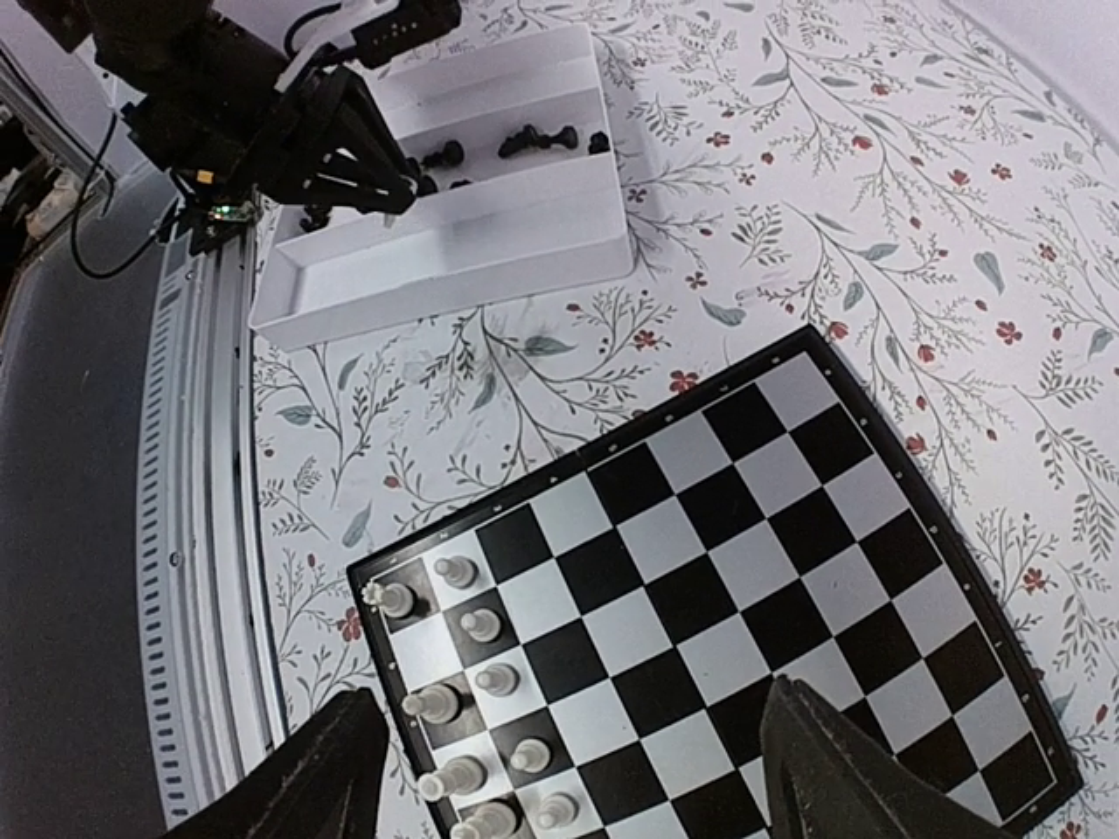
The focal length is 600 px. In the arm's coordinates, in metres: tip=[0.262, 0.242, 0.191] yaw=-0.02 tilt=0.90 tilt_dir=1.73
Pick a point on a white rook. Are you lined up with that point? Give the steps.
White rook: at (464, 773)
Spot straight below the gripper: (654, 690)
Offset right in the picture ≈ -0.086 m
Offset up in the picture ≈ -0.039 m
Picture right, in the arm's axes = (cos(yaw), sin(yaw)) = (cos(-0.02), sin(-0.02)) = (1.000, -0.020)
Picture up, in the arm's axes = (-sin(yaw), cos(yaw)) = (0.020, 1.000)
Move = offset right * picture right + offset up * picture up = -0.086 * (1.000, -0.020) + (-0.039) * (0.020, 1.000) = (-0.087, -0.037) m
Goal = tip + move = (0.262, 0.242) + (-0.087, -0.037) = (0.175, 0.205) m
Length of the move = sqrt((-0.087)^2 + (-0.037)^2) = 0.095 m
Lined up (within 0.02 m)? 0.095 >= 0.02, so no
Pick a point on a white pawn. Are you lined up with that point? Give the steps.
White pawn: at (479, 624)
Spot straight below the gripper: (654, 690)
Offset right in the picture ≈ -0.080 m
Offset up in the picture ≈ 0.033 m
Picture right, in the arm's axes = (cos(yaw), sin(yaw)) = (cos(-0.02), sin(-0.02)) = (1.000, -0.020)
Picture up, in the arm's axes = (-sin(yaw), cos(yaw)) = (0.020, 1.000)
Move = offset right * picture right + offset up * picture up = -0.080 * (1.000, -0.020) + 0.033 * (0.020, 1.000) = (-0.079, 0.035) m
Goal = tip + move = (0.262, 0.242) + (-0.079, 0.035) = (0.183, 0.277) m
Length of the move = sqrt((-0.079)^2 + 0.035^2) = 0.086 m
Lined up (within 0.02 m)? 0.086 >= 0.02, so no
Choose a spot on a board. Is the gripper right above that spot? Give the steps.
Board: at (752, 533)
Spot straight below the gripper: (654, 690)
Offset right in the picture ≈ 0.049 m
Offset up in the picture ≈ 0.068 m
Picture right, in the arm's axes = (cos(yaw), sin(yaw)) = (cos(-0.02), sin(-0.02)) = (1.000, -0.020)
Picture up, in the arm's axes = (-sin(yaw), cos(yaw)) = (0.020, 1.000)
Move = offset right * picture right + offset up * picture up = 0.049 * (1.000, -0.020) + 0.068 * (0.020, 1.000) = (0.050, 0.067) m
Goal = tip + move = (0.262, 0.242) + (0.050, 0.067) = (0.312, 0.309) m
Length of the move = sqrt(0.050^2 + 0.067^2) = 0.084 m
Lined up (within 0.02 m)? 0.084 >= 0.02, so no
